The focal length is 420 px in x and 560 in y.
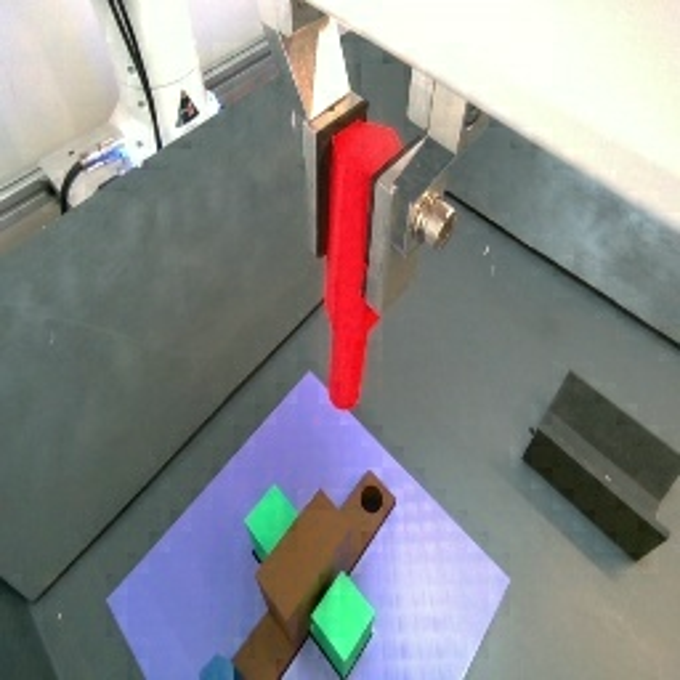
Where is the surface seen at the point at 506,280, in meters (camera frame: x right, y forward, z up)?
(0.238, 0.566, 0.064)

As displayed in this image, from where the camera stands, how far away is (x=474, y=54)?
7.0 centimetres

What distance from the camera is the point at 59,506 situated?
383 millimetres

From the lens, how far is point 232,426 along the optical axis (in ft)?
1.519

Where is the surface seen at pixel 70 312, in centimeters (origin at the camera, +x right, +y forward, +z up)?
(-24.7, 38.9, 2.2)

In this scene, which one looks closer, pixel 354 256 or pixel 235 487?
pixel 354 256

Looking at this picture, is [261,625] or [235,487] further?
[235,487]

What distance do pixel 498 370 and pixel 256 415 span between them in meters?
0.287

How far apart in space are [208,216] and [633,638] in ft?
1.674

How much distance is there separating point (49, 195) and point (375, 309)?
780mm

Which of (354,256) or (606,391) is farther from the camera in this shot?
(606,391)

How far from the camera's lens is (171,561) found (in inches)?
13.41

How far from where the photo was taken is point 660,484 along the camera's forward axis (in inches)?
16.11

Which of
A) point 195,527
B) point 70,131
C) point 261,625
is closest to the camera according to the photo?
point 261,625

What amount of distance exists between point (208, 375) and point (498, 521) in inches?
12.75

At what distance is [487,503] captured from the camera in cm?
41.8

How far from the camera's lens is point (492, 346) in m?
0.513

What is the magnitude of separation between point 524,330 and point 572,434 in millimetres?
118

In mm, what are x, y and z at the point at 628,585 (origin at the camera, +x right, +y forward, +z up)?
(273, 379, -168)

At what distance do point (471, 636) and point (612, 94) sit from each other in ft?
1.064

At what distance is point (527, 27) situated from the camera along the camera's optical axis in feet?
0.217

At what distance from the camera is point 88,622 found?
1.209 ft

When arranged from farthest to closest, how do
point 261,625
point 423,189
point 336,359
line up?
point 261,625
point 336,359
point 423,189
